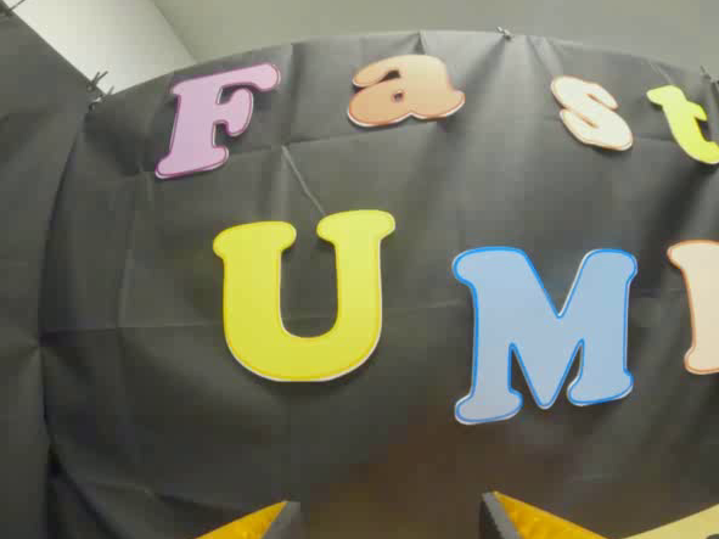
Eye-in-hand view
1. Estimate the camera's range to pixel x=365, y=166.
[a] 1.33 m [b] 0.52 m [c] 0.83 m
[c] 0.83 m
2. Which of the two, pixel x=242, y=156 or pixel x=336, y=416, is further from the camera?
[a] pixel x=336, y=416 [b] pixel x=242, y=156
[b] pixel x=242, y=156
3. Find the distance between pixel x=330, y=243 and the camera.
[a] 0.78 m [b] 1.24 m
[a] 0.78 m
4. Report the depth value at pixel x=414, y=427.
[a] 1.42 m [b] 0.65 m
[b] 0.65 m
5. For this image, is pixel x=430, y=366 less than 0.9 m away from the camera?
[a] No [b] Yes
[b] Yes
